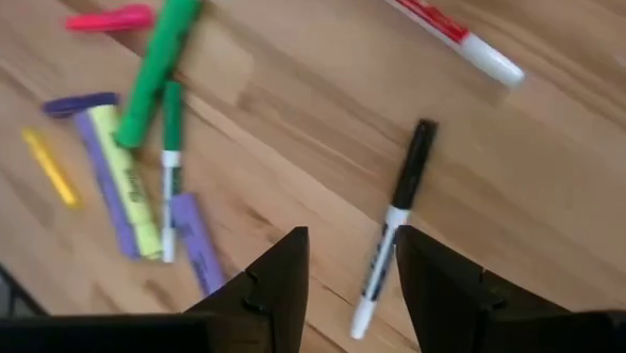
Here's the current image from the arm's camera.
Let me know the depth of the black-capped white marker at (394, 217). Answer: 187mm from the camera.
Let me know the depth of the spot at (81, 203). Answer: 319mm from the camera.
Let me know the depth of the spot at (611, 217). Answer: 149mm from the camera.
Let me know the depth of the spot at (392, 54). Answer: 177mm from the camera.
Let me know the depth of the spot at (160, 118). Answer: 256mm from the camera.
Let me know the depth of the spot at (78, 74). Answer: 286mm from the camera.
